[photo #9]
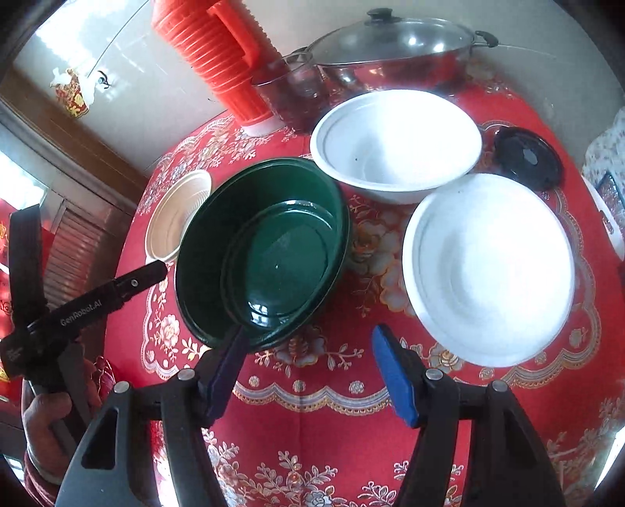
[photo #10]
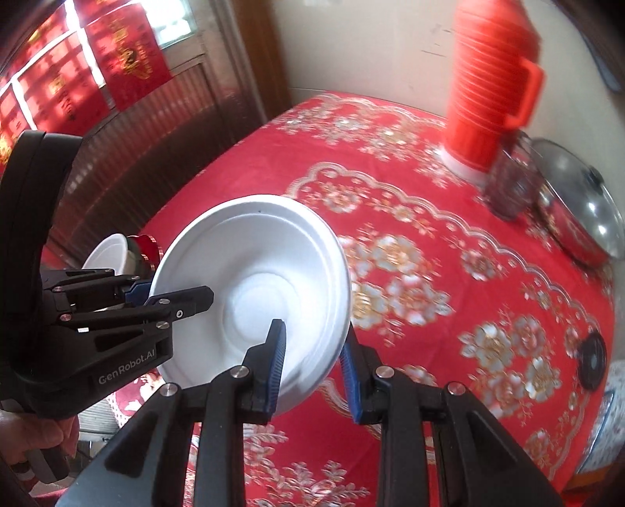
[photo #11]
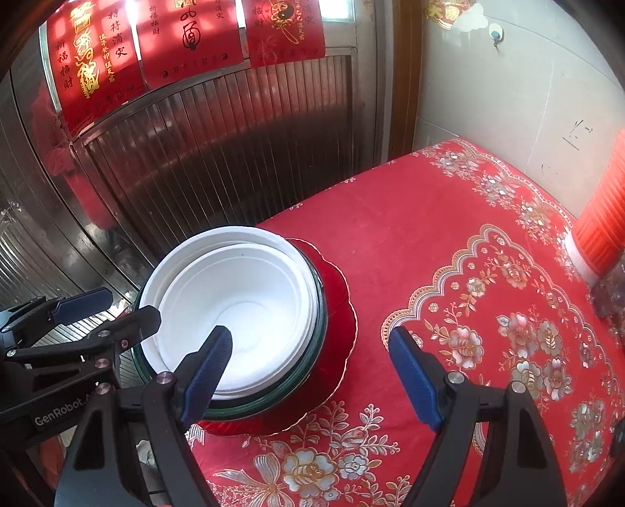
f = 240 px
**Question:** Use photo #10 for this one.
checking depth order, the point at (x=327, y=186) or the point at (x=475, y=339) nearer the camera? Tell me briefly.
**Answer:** Looks like the point at (x=475, y=339).

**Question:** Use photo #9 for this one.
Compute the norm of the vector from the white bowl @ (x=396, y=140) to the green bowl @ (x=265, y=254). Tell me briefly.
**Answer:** I get 186 millimeters.

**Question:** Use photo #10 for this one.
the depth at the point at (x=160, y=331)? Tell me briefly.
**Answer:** I'd say 94 millimeters.

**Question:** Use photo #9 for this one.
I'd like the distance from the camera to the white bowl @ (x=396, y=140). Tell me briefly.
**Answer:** 221 millimeters or so.

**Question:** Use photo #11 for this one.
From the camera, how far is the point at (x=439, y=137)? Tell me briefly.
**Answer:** Around 574 millimeters.

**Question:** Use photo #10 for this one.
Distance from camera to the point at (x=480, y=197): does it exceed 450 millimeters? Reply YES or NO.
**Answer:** NO.

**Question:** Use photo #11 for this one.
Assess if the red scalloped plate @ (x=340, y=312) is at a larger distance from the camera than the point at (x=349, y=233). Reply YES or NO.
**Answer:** NO.

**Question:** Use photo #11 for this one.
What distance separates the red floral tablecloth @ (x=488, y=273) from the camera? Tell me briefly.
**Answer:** Somewhere near 249 millimeters.

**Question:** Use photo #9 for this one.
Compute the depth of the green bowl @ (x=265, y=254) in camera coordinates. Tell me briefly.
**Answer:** It's about 250 millimeters away.

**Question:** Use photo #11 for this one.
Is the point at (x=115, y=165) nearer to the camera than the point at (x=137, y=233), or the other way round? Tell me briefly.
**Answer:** the point at (x=115, y=165)

